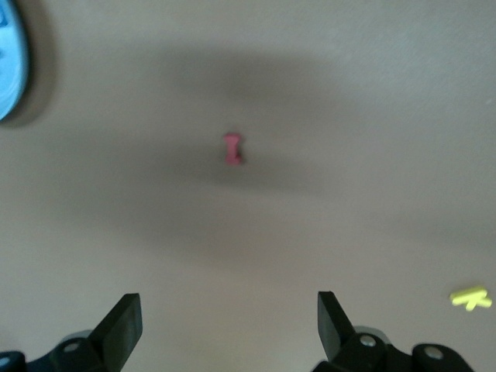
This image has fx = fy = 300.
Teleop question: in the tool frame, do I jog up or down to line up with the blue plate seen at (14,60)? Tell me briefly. Move up.
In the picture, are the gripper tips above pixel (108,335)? Yes.
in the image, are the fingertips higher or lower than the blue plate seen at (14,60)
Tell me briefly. In the image, the fingertips appear lower than the blue plate seen at (14,60).
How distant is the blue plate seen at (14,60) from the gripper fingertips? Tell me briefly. My estimate: 34.4 cm.
